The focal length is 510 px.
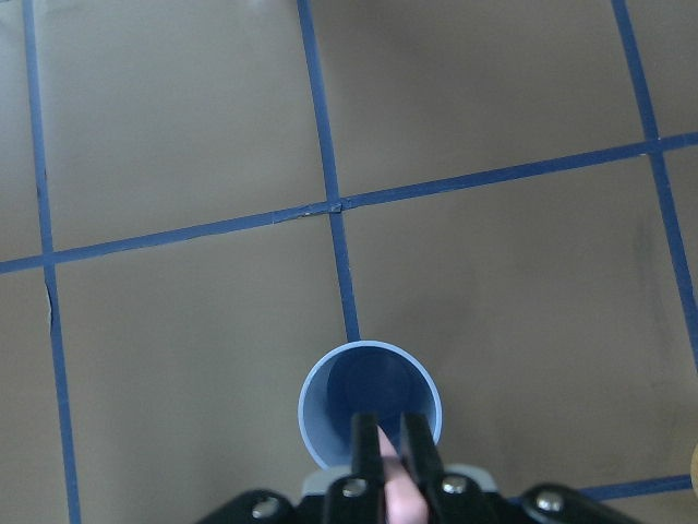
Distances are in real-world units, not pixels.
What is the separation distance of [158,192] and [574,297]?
332 millimetres

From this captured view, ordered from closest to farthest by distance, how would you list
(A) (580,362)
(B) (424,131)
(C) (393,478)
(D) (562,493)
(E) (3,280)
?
(D) (562,493), (C) (393,478), (A) (580,362), (B) (424,131), (E) (3,280)

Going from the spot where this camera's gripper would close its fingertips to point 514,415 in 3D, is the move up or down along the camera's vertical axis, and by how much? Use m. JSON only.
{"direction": "down", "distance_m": 0.052}

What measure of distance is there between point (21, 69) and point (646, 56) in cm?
50.8

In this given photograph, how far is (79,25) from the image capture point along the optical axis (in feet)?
1.41

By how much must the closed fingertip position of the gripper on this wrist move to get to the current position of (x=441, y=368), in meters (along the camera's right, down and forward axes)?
(0.055, 0.020, 0.215)

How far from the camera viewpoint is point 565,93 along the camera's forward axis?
381 mm

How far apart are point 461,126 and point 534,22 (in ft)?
0.32

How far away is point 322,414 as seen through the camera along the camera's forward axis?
316 millimetres

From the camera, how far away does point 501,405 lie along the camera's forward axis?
369 millimetres

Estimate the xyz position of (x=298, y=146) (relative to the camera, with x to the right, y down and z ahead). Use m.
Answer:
(-0.041, -0.093, 0.402)

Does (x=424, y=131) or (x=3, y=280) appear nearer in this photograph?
(x=424, y=131)

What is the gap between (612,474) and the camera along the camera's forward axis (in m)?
0.36

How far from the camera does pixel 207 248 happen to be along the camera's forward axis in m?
0.40

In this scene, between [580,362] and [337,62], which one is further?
[337,62]

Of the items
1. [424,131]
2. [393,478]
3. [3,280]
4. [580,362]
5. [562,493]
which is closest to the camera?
[562,493]

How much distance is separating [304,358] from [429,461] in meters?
0.27

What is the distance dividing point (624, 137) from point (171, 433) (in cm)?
41.2

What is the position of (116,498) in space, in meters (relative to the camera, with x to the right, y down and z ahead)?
(-0.184, 0.185, 0.397)

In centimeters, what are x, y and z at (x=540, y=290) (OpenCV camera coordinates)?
(14.0, 2.0, 37.2)

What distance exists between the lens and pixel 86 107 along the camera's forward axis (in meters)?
0.42

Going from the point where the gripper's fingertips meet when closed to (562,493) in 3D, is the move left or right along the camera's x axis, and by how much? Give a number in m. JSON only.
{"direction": "right", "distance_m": 0.032}

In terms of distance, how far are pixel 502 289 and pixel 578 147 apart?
120 millimetres

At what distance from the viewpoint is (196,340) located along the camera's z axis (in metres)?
0.40

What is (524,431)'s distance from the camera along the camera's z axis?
366 millimetres

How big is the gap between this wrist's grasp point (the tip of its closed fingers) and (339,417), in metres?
0.19

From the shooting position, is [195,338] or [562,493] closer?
[562,493]
